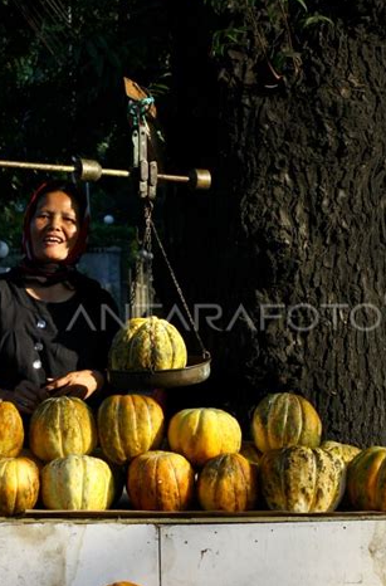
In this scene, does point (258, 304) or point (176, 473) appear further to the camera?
point (258, 304)

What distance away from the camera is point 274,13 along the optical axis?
182 inches

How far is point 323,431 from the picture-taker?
4.76 m

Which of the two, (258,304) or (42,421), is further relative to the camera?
(258,304)

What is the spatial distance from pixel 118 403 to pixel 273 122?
1332 millimetres

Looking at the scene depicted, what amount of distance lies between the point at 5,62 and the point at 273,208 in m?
6.81

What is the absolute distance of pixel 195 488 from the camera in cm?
391

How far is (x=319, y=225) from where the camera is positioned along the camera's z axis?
470 cm

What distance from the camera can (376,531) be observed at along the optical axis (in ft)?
11.9

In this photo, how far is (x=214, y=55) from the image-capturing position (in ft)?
15.5

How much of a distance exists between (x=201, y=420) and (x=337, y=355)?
3.11 feet

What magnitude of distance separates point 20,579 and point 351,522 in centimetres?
99

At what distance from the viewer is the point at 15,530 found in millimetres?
3649

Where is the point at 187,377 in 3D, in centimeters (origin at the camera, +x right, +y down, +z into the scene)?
(-2, 28, 402)

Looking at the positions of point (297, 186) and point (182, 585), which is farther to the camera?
point (297, 186)

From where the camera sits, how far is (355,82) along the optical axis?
15.6ft

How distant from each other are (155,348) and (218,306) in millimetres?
846

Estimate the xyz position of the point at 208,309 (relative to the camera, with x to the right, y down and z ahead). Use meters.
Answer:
(0.06, 0.07, 4.87)

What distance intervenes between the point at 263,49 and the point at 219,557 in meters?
1.99

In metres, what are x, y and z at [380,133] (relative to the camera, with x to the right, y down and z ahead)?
(0.73, -0.62, 4.84)

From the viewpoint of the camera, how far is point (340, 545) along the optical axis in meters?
3.62
